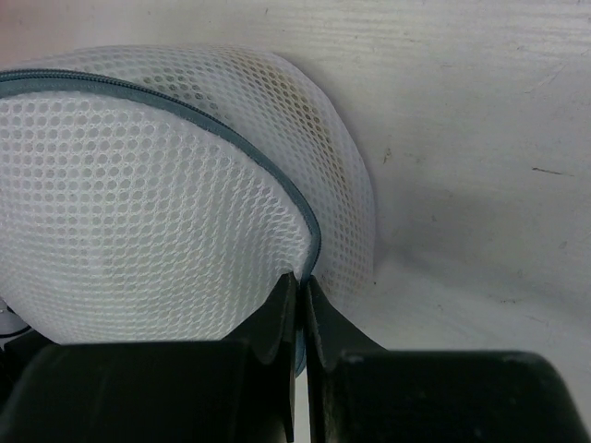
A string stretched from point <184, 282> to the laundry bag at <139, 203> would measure 1.4 inches.
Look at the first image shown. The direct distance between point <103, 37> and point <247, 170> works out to 8.6 inches.
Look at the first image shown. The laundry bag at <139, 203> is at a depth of 4.8 inches.
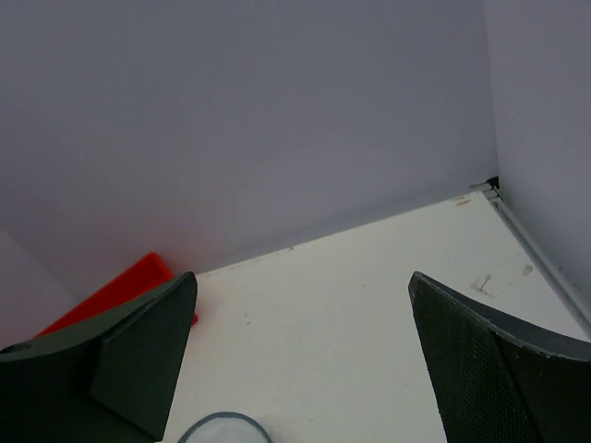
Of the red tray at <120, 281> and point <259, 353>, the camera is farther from the red tray at <120, 281>.
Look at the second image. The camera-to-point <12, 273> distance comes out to 36.6 inches.
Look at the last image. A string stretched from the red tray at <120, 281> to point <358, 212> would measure 25.1 inches.
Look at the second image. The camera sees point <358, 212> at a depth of 34.6 inches.
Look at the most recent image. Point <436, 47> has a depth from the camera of 26.1 inches.
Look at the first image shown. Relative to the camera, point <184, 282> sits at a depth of 5.4 inches.
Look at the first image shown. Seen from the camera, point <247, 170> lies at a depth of 4.9 inches.
